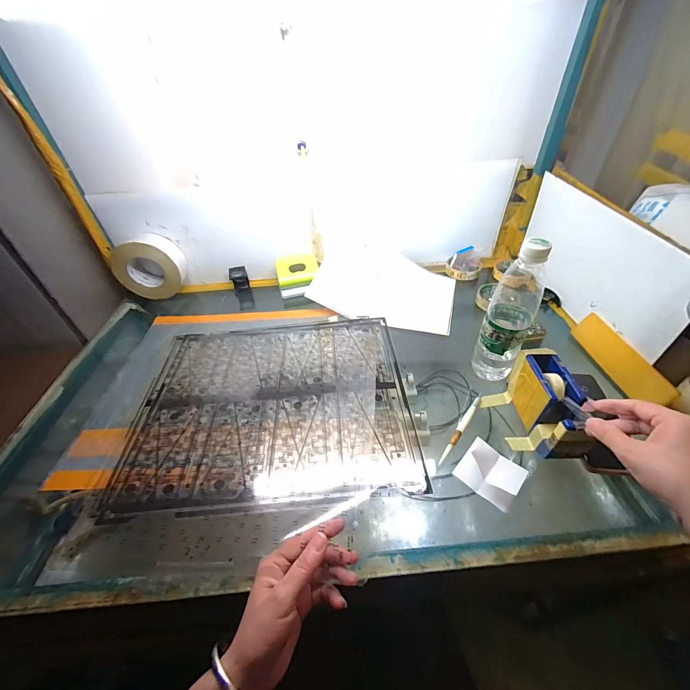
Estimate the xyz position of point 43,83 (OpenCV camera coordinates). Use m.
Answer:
(-0.521, -0.451, 0.540)

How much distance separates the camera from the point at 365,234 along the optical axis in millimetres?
776

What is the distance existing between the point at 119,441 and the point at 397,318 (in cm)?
53.2

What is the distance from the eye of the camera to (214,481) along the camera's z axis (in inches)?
16.45

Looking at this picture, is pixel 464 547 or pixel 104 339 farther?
pixel 104 339

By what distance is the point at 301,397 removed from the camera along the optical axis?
0.514m

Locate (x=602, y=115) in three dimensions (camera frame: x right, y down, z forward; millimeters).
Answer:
(614, -546, 745)

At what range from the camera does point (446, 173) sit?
2.433 feet

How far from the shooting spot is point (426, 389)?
72.1 centimetres

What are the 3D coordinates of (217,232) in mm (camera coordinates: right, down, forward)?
(-317, -278, 775)

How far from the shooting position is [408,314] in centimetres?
66.9

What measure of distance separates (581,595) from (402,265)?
1057 mm

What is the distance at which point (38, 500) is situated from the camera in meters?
0.581

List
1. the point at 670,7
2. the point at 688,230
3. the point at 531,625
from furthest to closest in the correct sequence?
1. the point at 531,625
2. the point at 670,7
3. the point at 688,230

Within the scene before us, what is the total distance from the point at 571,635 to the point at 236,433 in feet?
3.615

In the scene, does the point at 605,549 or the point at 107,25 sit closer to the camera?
the point at 605,549

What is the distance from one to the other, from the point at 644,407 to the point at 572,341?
34.4cm

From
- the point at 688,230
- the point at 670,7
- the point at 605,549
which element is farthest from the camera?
the point at 670,7

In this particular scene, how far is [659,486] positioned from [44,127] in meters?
0.993

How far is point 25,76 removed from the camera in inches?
20.53

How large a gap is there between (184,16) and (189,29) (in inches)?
0.80

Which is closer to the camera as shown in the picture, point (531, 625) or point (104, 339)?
point (104, 339)

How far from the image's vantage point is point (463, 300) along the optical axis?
0.800m
